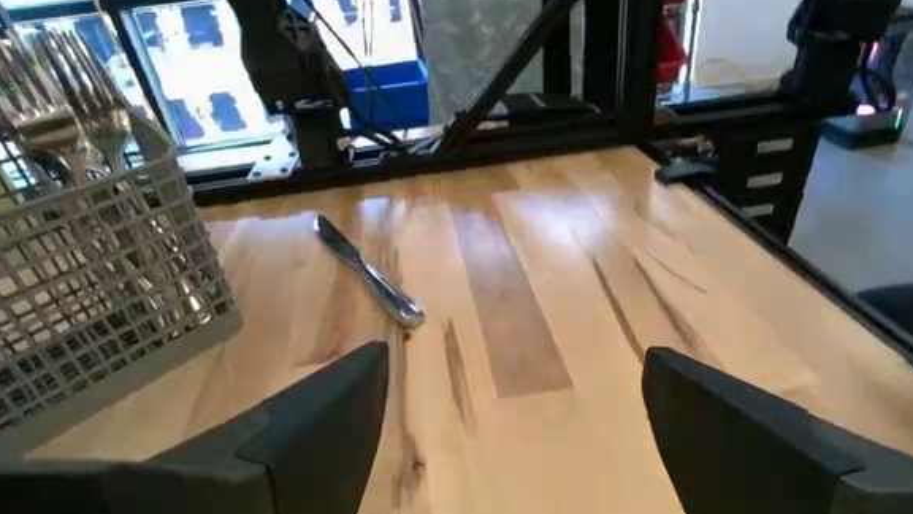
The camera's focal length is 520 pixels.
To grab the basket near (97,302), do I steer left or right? left
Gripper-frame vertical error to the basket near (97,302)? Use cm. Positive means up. -5.8
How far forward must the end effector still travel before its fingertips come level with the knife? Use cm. 24.8
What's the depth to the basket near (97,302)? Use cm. 29.9
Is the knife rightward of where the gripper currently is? No
